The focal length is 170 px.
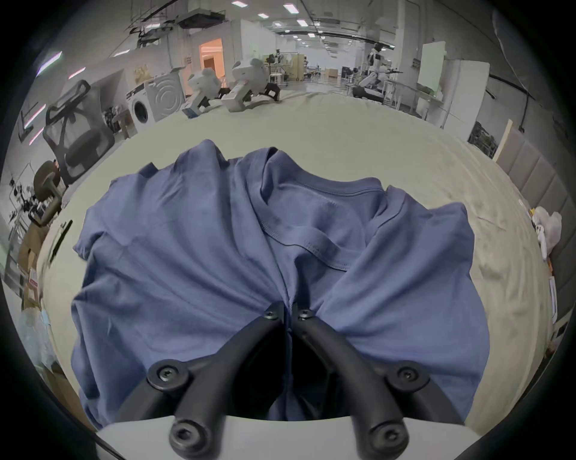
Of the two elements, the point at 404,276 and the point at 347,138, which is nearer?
the point at 404,276

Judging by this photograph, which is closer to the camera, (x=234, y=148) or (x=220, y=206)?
(x=220, y=206)

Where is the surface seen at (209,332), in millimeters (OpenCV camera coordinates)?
(-53, 69, 93)

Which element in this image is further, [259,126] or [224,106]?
[224,106]

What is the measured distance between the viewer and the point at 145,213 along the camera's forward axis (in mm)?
147

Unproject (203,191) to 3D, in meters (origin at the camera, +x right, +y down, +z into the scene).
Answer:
(-0.085, -0.039, 0.154)

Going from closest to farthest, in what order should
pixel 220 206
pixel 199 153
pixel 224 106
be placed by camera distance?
pixel 220 206 → pixel 199 153 → pixel 224 106

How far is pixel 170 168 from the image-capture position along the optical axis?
18.3cm

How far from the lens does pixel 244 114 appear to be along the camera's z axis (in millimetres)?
367

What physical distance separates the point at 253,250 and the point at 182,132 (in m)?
0.424

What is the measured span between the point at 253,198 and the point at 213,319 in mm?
103

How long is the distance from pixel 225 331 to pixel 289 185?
0.440ft

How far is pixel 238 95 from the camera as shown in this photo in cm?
38.2

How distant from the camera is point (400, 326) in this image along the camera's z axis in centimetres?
8.8

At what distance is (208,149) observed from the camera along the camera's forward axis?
179 mm

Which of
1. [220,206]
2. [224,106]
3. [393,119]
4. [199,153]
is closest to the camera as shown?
[220,206]

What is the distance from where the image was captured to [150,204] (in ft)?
0.505

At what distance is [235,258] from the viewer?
0.118 m

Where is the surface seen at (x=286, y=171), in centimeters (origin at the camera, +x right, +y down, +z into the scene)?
(-0.2, -5.8, 16.2)

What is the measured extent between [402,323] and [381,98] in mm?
4075

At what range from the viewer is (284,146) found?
0.771ft

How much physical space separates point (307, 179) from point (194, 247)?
121mm

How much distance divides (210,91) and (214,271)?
68.2cm
